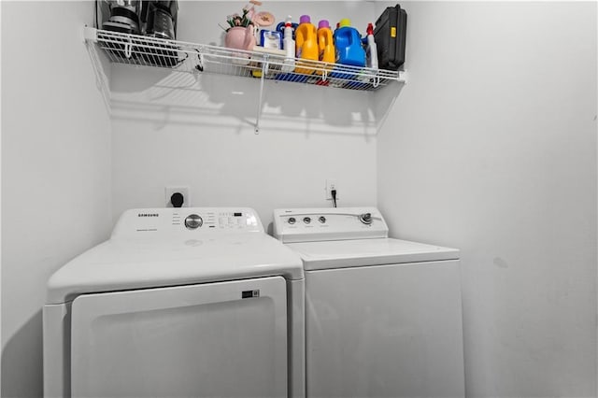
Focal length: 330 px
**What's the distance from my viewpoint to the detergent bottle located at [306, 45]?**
136cm.

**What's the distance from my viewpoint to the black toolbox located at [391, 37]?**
143cm.

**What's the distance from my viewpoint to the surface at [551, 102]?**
90cm.

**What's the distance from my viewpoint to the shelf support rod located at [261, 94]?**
142cm.

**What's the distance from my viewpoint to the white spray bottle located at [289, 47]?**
132cm.

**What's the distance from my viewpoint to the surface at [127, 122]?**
138cm.

